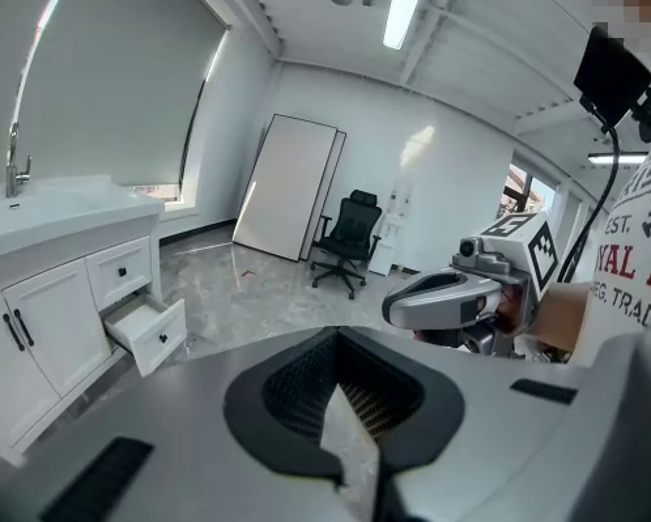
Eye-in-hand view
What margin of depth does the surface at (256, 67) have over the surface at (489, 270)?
1.75 m

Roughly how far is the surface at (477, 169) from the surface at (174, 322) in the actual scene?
3.82 m

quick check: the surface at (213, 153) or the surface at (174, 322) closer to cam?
the surface at (174, 322)

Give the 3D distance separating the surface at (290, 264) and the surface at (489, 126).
3.77 m

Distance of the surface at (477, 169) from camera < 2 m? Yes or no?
no

